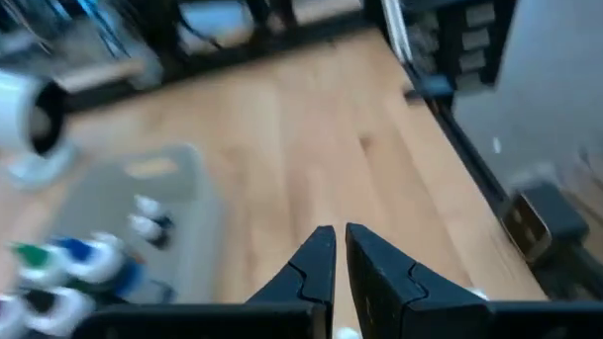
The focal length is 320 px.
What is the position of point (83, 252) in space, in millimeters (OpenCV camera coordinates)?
(-154, 59, 225)

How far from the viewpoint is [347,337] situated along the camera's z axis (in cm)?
20.0

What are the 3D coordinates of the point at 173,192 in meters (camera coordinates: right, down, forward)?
(-0.146, 0.026, 0.368)

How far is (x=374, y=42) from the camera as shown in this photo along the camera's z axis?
521mm

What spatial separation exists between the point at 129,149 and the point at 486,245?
475 mm

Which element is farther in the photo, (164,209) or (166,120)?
(166,120)

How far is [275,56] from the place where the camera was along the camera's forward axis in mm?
567

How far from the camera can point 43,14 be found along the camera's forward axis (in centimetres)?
348.8

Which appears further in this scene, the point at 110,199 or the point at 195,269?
the point at 110,199

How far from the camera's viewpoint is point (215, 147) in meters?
0.435

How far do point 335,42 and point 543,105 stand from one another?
4.378 feet

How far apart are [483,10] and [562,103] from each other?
1.210m

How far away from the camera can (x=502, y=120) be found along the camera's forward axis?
1401mm

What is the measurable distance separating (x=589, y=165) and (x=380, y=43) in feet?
1.343

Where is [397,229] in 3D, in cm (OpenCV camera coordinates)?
(8.7, 5.5, 29.0)

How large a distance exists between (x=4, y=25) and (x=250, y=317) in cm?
457.0

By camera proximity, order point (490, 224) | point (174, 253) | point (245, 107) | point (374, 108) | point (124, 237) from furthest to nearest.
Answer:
point (245, 107), point (374, 108), point (124, 237), point (174, 253), point (490, 224)

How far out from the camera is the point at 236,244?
0.321 m

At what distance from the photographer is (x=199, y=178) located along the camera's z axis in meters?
0.341

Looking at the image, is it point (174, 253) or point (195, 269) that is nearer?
point (195, 269)

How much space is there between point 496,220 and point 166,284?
12.03 inches

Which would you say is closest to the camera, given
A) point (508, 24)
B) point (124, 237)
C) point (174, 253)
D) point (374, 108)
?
point (174, 253)

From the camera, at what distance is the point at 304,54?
0.550 metres
